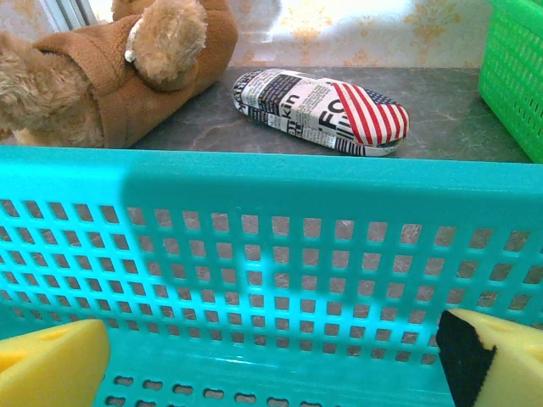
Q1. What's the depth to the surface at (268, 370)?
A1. 15.7 cm

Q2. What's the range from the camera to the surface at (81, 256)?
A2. 13.9 cm

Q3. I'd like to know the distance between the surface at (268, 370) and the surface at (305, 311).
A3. 4.1 cm

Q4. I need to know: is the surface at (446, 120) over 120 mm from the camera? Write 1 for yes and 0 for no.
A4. 1

